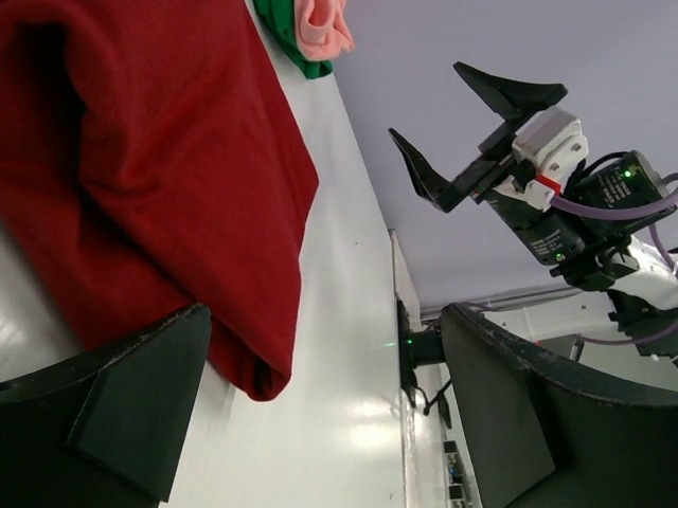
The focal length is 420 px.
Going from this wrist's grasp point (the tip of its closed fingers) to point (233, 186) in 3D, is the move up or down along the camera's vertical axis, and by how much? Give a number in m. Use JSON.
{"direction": "up", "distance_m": 0.050}

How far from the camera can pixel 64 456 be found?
70mm

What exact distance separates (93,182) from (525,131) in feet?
0.958

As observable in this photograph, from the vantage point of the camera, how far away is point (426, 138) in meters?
0.792

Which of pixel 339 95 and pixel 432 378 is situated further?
pixel 432 378

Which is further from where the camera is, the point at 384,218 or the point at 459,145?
the point at 384,218

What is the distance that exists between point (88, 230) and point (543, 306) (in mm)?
665

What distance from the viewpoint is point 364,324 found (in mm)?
529

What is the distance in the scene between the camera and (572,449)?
0.209 feet

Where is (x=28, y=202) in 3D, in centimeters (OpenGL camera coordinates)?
(-9.2, 1.7, -12.0)

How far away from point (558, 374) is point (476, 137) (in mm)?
780

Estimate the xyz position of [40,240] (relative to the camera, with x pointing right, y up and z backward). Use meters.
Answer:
(-0.090, 0.006, -0.123)

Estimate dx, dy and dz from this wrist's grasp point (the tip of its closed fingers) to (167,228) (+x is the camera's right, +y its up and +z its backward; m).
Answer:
(-0.058, 0.028, -0.002)

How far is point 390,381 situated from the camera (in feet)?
2.022

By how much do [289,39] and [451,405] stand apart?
1004 millimetres

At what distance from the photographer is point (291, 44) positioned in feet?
1.336

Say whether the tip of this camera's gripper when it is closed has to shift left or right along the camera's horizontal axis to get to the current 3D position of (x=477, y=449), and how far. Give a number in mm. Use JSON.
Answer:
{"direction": "right", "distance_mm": 42}

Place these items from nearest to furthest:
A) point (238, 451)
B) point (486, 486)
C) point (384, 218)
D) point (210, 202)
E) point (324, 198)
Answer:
point (486, 486)
point (210, 202)
point (238, 451)
point (324, 198)
point (384, 218)

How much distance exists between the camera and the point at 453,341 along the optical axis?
0.429ft

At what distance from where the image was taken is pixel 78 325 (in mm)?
134

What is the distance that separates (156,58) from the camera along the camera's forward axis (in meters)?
0.129

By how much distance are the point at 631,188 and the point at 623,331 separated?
32.5 cm

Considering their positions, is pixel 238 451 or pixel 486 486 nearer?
pixel 486 486

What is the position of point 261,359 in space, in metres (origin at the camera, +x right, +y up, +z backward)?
(-0.041, -0.051, -0.211)

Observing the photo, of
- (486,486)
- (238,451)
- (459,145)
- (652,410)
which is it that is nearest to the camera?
(652,410)

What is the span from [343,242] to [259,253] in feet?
1.027

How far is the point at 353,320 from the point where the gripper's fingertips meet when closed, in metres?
0.337
